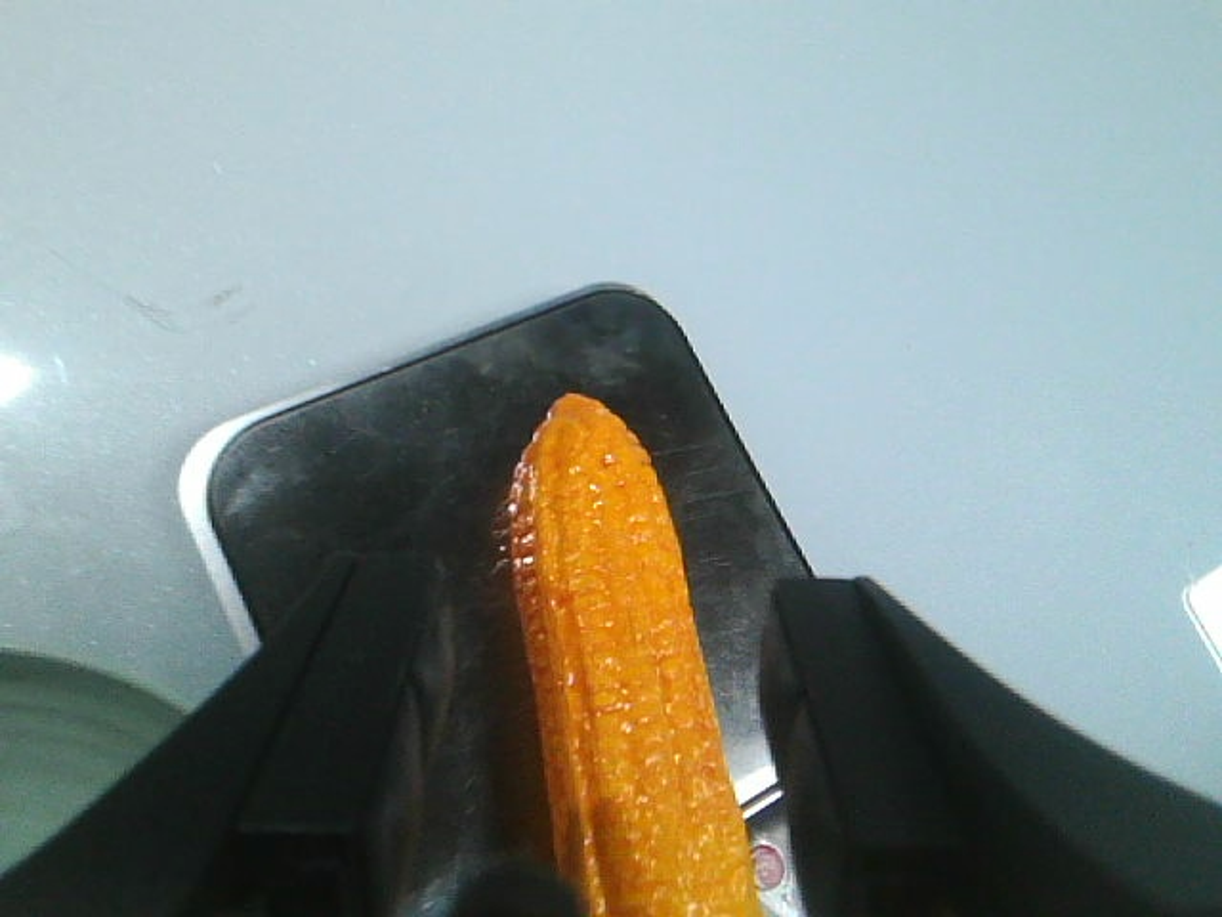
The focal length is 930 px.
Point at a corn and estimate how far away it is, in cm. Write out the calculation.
Location: (646, 820)
Edge pixels: (534, 676), (699, 648)
Apparent span = √((699 − 534)² + (676 − 648)²) = 167 px
Physical span ≈ 3.6 cm
Depth = focal length × physical span ÷ apparent span = 930 × 3.6 ÷ 167 = 20.0 cm
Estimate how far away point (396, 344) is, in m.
0.281
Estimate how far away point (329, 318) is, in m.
0.280
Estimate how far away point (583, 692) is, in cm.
19.4
